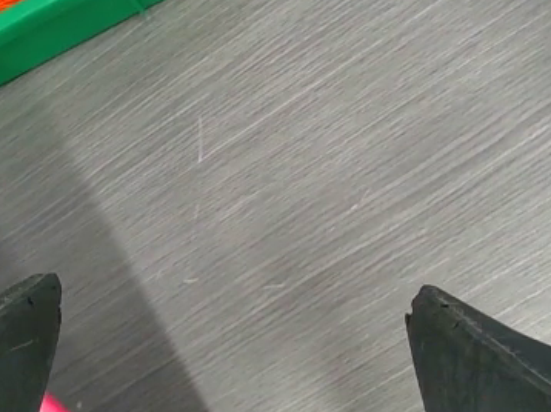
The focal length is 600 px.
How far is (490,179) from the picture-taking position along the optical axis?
1.016ft

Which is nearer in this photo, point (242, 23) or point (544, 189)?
point (544, 189)

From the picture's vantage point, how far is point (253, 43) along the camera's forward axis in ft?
1.15

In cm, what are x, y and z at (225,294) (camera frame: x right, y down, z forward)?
(-2.7, 4.8, 32.5)

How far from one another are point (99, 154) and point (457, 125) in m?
0.20

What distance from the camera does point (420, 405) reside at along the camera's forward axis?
29.5cm

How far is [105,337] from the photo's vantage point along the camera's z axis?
0.33 metres

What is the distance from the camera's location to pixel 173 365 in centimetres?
32.3

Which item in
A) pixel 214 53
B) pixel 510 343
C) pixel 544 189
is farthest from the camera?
pixel 214 53

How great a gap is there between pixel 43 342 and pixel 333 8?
10.54 inches

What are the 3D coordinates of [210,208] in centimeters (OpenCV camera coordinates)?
(-3.7, 0.1, 33.6)

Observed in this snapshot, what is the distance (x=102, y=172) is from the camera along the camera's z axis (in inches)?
13.92

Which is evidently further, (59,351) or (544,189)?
(59,351)

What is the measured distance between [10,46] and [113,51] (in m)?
0.06

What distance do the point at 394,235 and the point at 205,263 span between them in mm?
102

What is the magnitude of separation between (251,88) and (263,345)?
0.14m

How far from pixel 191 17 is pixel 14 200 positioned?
15.5 centimetres

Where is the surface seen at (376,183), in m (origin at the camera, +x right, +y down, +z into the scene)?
(0.052, -0.012, 0.321)

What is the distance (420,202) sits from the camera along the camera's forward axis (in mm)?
314

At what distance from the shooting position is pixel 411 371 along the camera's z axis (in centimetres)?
29.9

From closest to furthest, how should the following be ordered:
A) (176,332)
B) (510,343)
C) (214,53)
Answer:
(510,343), (176,332), (214,53)

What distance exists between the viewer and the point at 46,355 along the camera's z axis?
0.14 m

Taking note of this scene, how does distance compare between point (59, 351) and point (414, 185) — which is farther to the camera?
point (59, 351)
